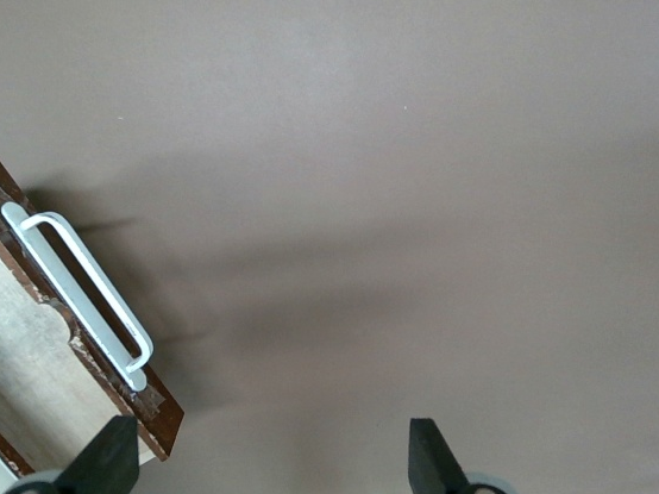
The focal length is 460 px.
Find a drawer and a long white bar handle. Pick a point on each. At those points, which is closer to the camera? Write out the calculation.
Drawer: pixel (19, 363), depth ≈ 46.2 cm
Long white bar handle: pixel (24, 224), depth ≈ 40.5 cm
Compare the depths: 40.5 < 46.2
Answer: long white bar handle
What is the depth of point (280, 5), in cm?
50.7
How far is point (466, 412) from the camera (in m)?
0.647
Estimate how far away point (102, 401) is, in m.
0.473
